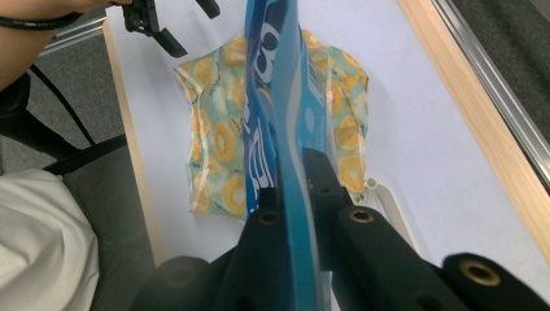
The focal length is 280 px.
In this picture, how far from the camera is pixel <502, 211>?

Pixel <502, 211> sits 16.0in from the camera.

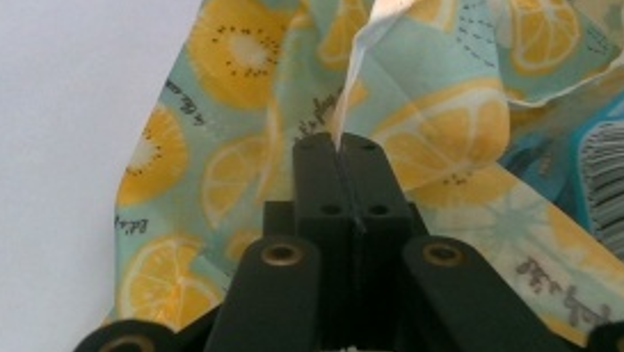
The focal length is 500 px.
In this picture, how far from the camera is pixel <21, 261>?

Pixel <21, 261> sits 8.8in from the camera.

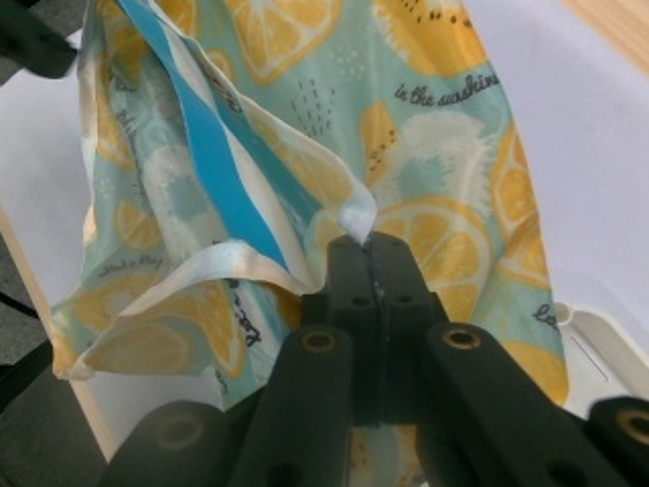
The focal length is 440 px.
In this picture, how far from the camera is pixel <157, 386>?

Pixel <157, 386> sits 13.4in from the camera.

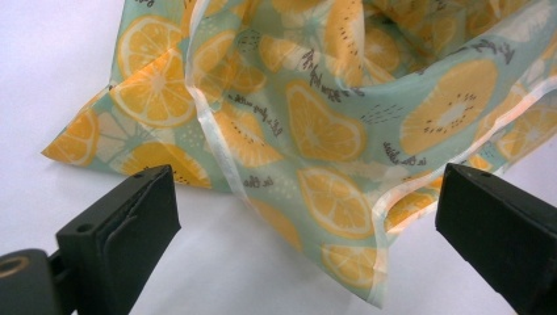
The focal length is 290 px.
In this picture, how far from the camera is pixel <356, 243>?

Pixel <356, 243> sits 5.2in from the camera.

